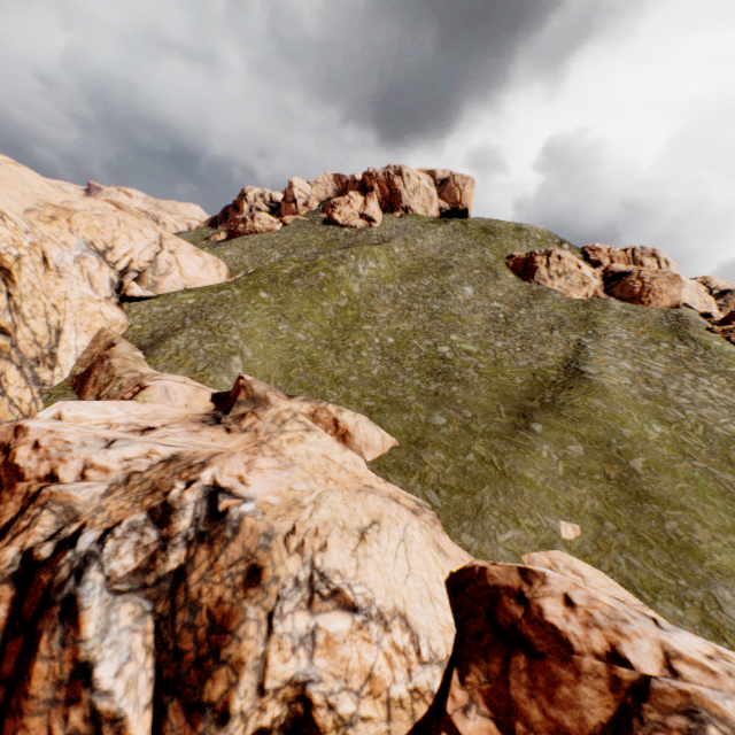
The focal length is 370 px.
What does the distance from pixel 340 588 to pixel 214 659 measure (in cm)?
317

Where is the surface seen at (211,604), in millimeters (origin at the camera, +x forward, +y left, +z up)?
(9117, 3861, -5883)

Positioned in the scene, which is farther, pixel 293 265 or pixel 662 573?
pixel 293 265

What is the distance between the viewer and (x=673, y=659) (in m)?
8.56

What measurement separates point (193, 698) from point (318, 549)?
3917 mm

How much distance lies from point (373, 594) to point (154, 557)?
19.4 feet

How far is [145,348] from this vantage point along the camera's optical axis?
29672mm

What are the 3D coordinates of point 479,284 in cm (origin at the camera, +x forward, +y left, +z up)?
(5453, -1661, 1235)

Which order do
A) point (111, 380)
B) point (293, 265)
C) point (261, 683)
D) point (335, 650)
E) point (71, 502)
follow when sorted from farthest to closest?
point (293, 265)
point (111, 380)
point (71, 502)
point (335, 650)
point (261, 683)

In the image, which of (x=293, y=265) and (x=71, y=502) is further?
(x=293, y=265)

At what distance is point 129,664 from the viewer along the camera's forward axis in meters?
8.65

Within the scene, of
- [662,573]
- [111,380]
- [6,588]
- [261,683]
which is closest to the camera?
[261,683]

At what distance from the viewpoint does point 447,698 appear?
9.25 metres

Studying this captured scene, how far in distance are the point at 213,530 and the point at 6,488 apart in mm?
7780

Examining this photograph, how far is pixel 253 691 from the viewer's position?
320 inches

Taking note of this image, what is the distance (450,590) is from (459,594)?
11.9 inches

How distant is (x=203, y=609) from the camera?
29.9ft

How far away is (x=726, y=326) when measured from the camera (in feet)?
139

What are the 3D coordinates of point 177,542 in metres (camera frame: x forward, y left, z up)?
(10.13, 5.24, -4.83)

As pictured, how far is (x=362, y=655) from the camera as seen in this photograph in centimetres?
911

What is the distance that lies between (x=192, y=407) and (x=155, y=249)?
23611 mm

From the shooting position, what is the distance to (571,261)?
194 ft

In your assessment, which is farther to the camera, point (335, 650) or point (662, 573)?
point (662, 573)
